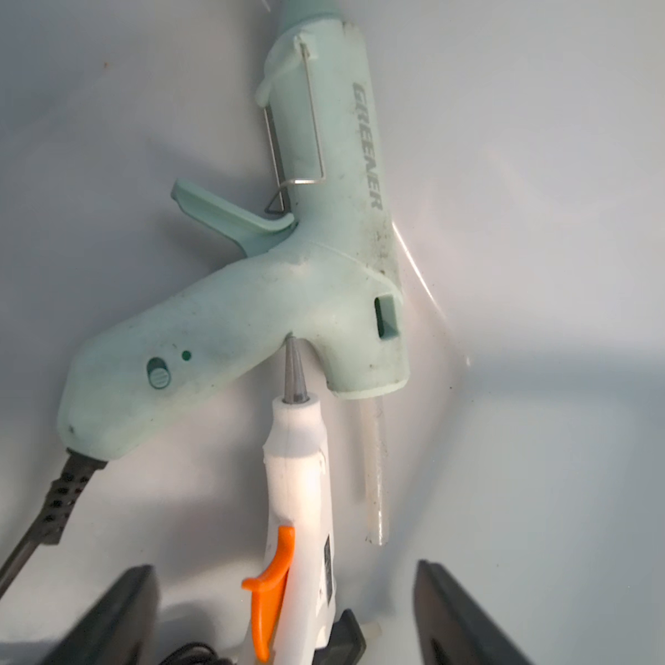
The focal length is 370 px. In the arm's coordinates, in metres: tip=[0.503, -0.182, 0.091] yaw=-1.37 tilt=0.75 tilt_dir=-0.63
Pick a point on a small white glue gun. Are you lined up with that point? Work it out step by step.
Small white glue gun: pixel (300, 518)
Spot straight below the gripper: (195, 492)
Gap right in the image ≈ 0.023 m
Gap up in the image ≈ -0.003 m
Image right, in the arm's axes = (cos(yaw), sin(yaw)) = (cos(-1.37), sin(-1.37)) = (0.199, -0.980)
Image up, in the arm's axes = (-sin(yaw), cos(yaw)) = (0.980, 0.199)
Move = gap right × image right + gap up × image up = 0.023 × (0.199, -0.980) + (-0.003) × (0.980, 0.199) = (0.002, -0.023) m
New position = tip + move = (0.503, -0.182) + (0.002, -0.023) = (0.505, -0.205) m
Distance to move = √(0.002² + (-0.023)²) = 0.023 m
Lined up (within 0.02 m)? 0.023 ≥ 0.02, so no
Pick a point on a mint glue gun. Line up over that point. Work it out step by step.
Mint glue gun: pixel (284, 300)
Spot straight below the gripper: (195, 492)
Gap right in the image ≈ 0.018 m
Gap up in the image ≈ 0.069 m
Image right, in the arm's axes = (cos(yaw), sin(yaw)) = (cos(-1.37), sin(-1.37)) = (0.199, -0.980)
Image up, in the arm's axes = (-sin(yaw), cos(yaw)) = (0.980, 0.199)
Move = gap right × image right + gap up × image up = 0.018 × (0.199, -0.980) + 0.069 × (0.980, 0.199) = (0.071, -0.004) m
New position = tip + move = (0.503, -0.182) + (0.071, -0.004) = (0.574, -0.186) m
Distance to move = √(0.071² + (-0.004)²) = 0.071 m
Already lined up (within 0.02 m)? 0.071 ≥ 0.02, so no
